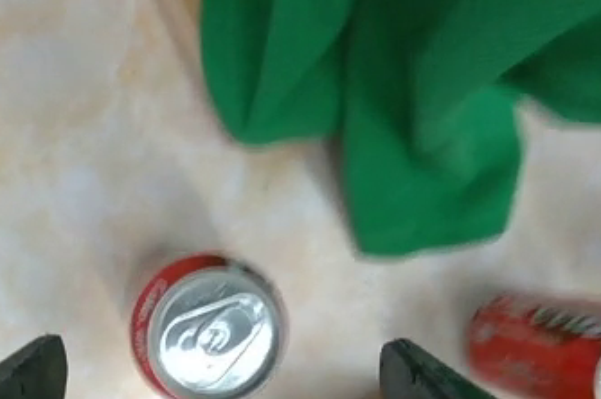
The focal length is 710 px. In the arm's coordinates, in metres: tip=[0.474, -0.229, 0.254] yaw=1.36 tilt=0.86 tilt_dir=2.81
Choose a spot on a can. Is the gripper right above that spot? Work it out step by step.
Can: at (207, 324)
Where the gripper would land: (183, 311)
Gap right in the picture ≈ 0.010 m
Gap up in the picture ≈ -0.005 m
Picture right, in the arm's axes = (cos(yaw), sin(yaw)) = (cos(1.36), sin(1.36)) = (0.209, 0.978)
Picture up, in the arm's axes = (-sin(yaw), cos(yaw)) = (-0.978, 0.209)
Move = gap right × picture right + gap up × picture up = 0.010 × (0.209, 0.978) + (-0.005) × (-0.978, 0.209) = (0.007, 0.009) m
New position = tip + move = (0.474, -0.229) + (0.007, 0.009) = (0.481, -0.220) m
Distance to move = √(0.007² + 0.009²) = 0.011 m
Lined up (within 0.02 m)? 0.011 < 0.02, so yes
